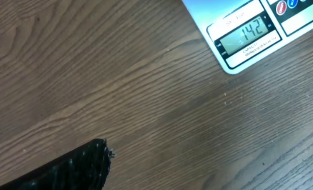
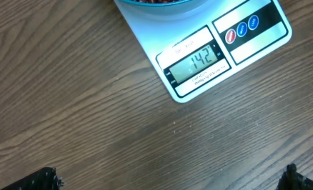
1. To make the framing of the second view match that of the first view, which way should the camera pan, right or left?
Left
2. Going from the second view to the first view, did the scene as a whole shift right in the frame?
Yes
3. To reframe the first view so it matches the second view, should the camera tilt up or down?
Up
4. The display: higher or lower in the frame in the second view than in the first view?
Lower
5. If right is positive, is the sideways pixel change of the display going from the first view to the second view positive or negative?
Negative
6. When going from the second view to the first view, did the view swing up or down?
Down
